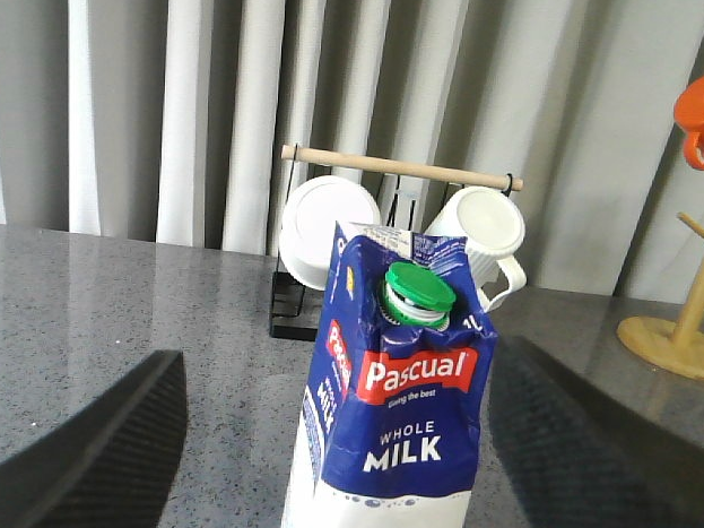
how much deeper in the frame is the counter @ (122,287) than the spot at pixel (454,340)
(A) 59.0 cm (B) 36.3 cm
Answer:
B
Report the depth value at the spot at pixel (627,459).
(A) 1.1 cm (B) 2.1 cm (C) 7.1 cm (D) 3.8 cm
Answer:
C
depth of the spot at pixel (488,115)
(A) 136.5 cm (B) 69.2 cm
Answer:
B
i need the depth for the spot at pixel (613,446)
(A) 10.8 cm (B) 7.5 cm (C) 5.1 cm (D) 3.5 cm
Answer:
B
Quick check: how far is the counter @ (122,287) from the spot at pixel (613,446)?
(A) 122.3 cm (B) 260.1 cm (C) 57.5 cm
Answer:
C
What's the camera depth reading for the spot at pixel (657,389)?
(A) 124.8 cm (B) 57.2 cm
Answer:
B
